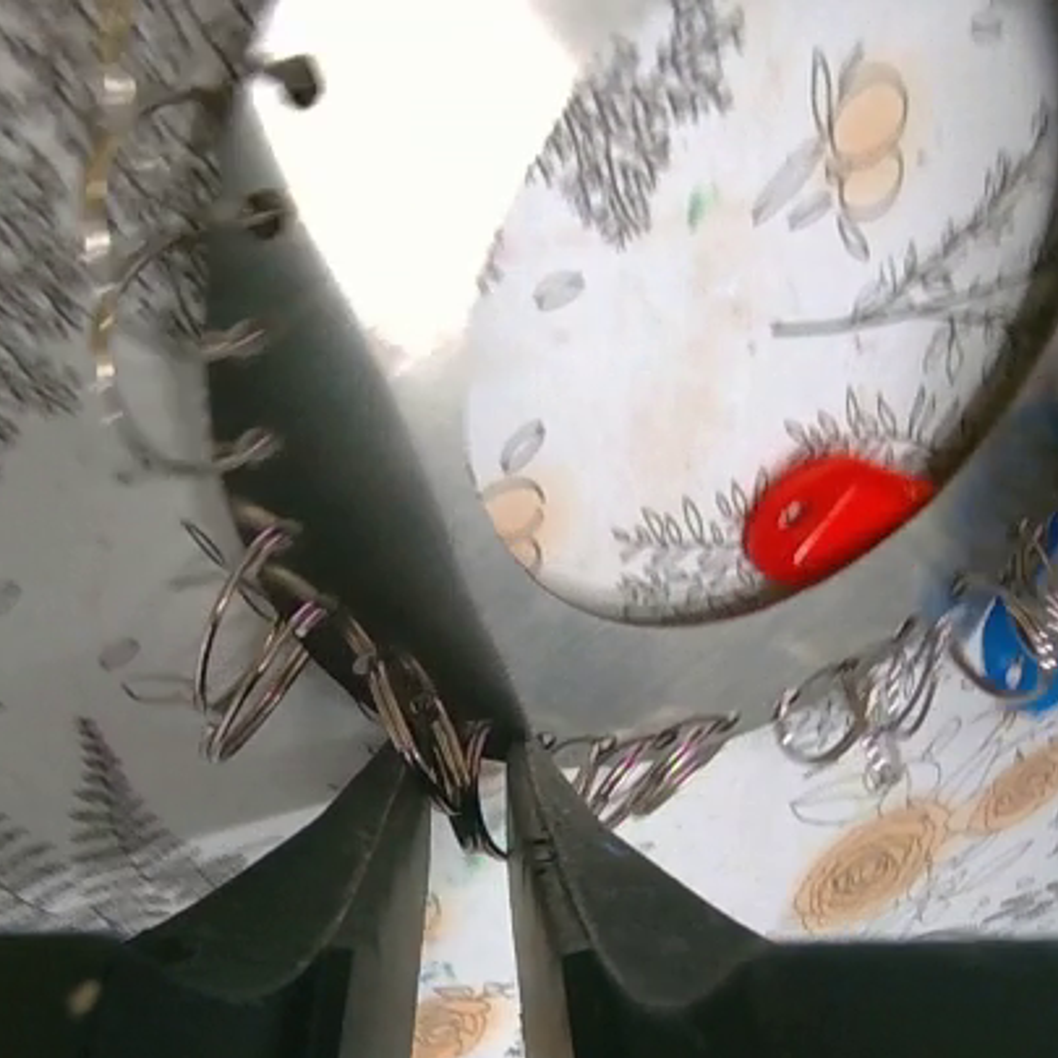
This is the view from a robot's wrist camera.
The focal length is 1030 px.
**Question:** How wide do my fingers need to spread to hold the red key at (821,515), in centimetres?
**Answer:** 2.3 centimetres

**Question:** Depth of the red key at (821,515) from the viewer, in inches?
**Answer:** 5.9 inches

